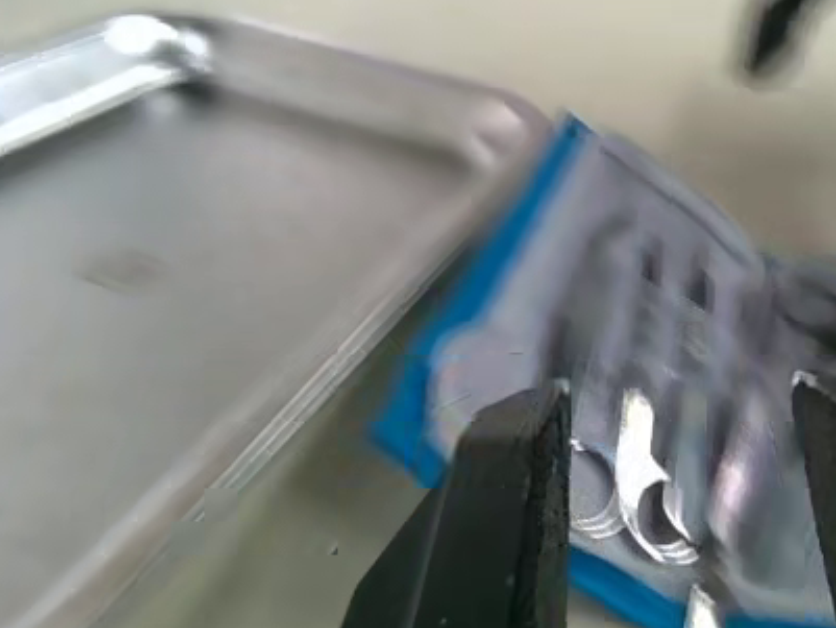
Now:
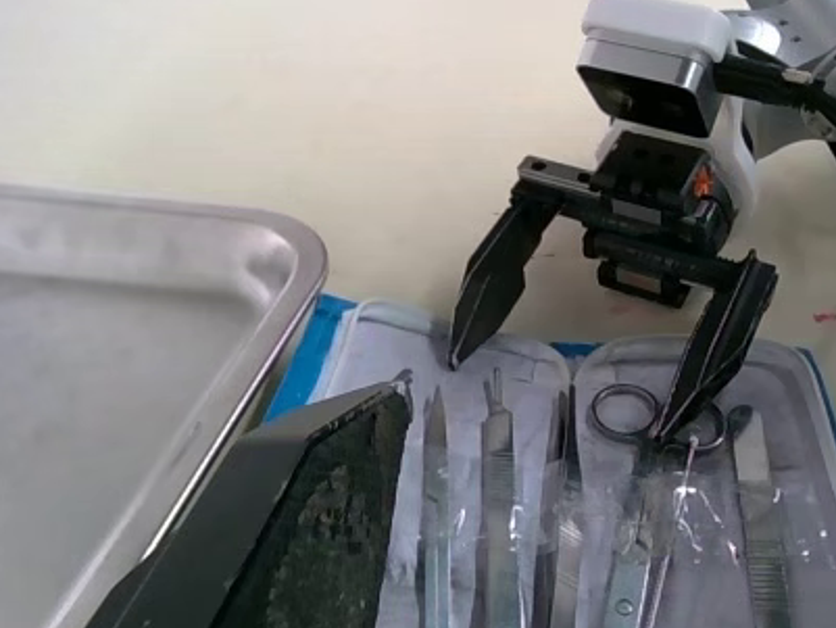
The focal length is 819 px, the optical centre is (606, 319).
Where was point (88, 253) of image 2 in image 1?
[340, 100]
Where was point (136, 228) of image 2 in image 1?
[386, 83]
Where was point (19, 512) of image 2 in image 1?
[268, 285]
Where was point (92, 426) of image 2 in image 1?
[332, 234]
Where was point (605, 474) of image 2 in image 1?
[793, 360]
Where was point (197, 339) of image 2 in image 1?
[425, 184]
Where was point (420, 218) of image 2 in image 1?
[632, 126]
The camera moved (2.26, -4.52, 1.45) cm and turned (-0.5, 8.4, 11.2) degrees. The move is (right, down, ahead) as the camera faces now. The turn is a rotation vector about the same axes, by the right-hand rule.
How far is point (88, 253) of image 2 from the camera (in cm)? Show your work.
Same point in image 1: (340, 100)
Lens distortion: too large to triangulate
Depth ≈ 33.1 cm
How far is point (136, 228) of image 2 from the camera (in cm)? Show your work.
Same point in image 1: (386, 83)
Lens distortion: small
Corrected for the turn = (386, 83) rotated by (0.5, -8.4, -11.2) degrees = (205, 124)
Disparity in y = 124 - 228 = -104 px
Pixels from centre = 124 - 319 = -195 px
Depth = (focal length × move down - pixels from centre × move ahead) / disparity = (819 × (-4.52) - (-195) × 1.45) / (-104) = (-3701.88 - (-282.75)) / (-104) = -3419.13 / (-104) = 32.9 cm
